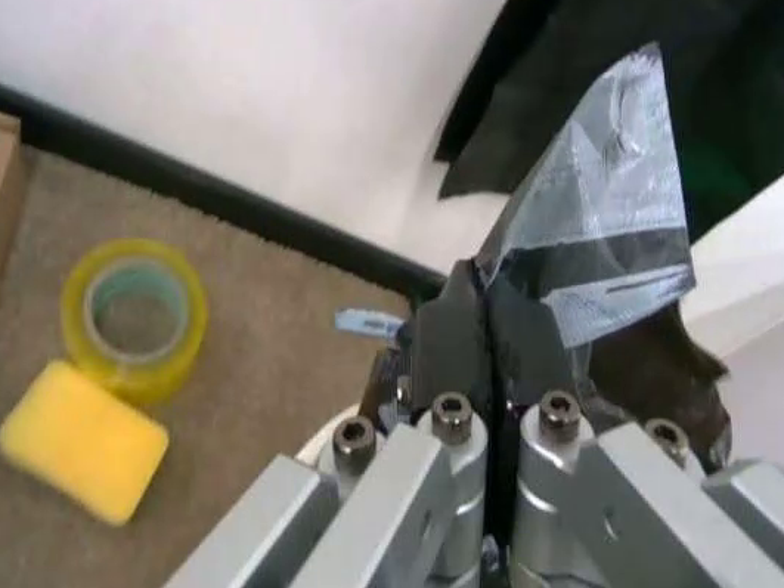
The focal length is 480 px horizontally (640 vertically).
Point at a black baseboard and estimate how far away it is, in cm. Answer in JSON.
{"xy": [53, 130], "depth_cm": 48.8}
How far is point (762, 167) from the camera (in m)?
0.47
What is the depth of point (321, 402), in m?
0.57
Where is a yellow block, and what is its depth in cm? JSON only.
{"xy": [70, 433], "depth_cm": 40.4}
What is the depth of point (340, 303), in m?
0.63
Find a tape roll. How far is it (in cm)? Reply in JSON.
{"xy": [126, 269], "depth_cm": 47.2}
